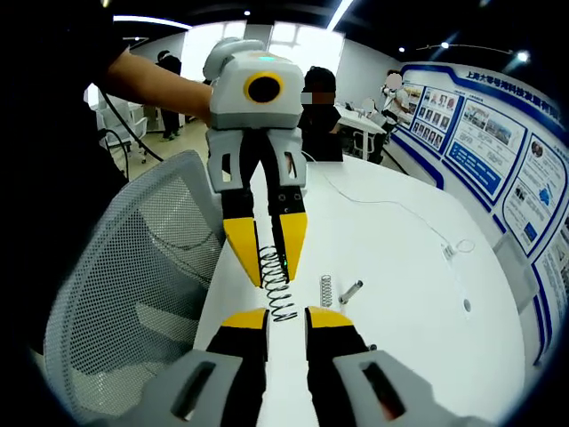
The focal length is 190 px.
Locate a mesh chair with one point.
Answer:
[134, 268]

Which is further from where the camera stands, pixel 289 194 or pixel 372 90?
pixel 372 90

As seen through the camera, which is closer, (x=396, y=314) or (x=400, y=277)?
(x=396, y=314)

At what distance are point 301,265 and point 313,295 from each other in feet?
0.193

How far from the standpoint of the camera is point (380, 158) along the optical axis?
2338 millimetres

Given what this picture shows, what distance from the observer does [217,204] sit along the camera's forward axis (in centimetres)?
32.8

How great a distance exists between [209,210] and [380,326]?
360 millimetres

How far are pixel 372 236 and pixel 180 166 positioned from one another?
41.4 cm

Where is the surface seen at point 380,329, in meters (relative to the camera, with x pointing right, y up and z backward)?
(0.150, -0.178, -0.239)

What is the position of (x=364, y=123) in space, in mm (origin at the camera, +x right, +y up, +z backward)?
(874, 1109, -1811)

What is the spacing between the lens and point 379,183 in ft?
2.042

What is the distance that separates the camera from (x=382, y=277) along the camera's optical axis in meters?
0.318

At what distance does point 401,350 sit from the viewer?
20.9cm

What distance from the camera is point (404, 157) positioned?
304.3cm

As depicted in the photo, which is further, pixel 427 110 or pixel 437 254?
pixel 427 110

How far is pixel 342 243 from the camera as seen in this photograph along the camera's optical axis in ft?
1.214

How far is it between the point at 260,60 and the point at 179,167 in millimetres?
213

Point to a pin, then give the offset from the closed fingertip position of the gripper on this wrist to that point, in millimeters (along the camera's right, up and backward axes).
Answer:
(351, 290), offset (88, -40, -121)

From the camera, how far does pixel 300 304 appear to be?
0.261 metres
